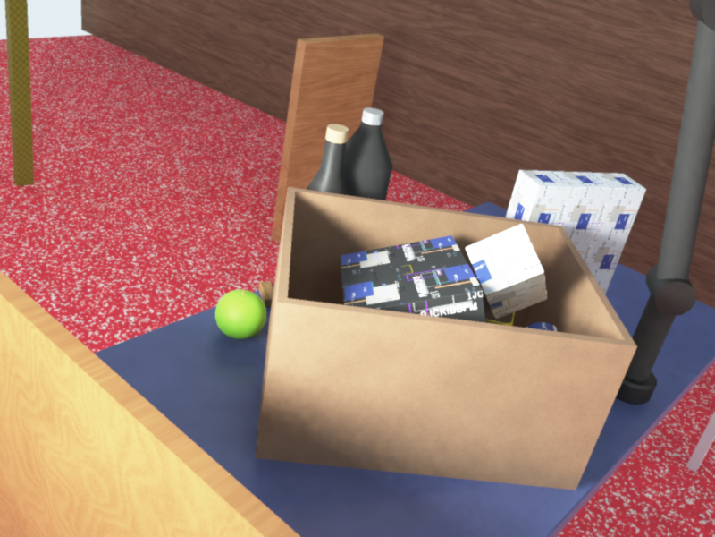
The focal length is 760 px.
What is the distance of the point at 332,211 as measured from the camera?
1.064 metres

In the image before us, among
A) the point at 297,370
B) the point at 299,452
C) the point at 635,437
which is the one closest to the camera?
the point at 297,370

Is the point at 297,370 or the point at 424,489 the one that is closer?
the point at 297,370

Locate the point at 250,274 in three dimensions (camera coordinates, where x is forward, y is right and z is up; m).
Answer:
(2.952, -0.415, -0.023)

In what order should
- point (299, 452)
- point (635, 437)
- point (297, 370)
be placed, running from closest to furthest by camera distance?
point (297, 370)
point (299, 452)
point (635, 437)

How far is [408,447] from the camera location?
0.901 m

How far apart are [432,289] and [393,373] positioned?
0.375 ft

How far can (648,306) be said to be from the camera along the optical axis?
1081 millimetres

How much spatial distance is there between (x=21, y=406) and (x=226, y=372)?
0.993 feet

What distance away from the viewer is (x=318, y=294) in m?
1.130

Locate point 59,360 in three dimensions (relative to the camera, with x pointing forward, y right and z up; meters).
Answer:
(0.684, -0.268, -0.083)

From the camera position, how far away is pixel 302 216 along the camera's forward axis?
1.065m

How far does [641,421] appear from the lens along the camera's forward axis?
3.590 ft

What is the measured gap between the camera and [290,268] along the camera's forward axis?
1106 millimetres

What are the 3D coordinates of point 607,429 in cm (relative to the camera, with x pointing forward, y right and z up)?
(106.6, 35.0, -22.5)

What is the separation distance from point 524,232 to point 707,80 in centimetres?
28.7

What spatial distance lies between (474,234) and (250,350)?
1.179ft

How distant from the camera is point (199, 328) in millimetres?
1107

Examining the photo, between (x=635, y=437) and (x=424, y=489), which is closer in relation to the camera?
(x=424, y=489)

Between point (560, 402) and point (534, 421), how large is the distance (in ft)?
0.128

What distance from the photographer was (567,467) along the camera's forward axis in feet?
3.043

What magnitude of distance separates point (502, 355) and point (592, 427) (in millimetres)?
159

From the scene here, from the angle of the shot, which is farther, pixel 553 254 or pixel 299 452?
pixel 553 254
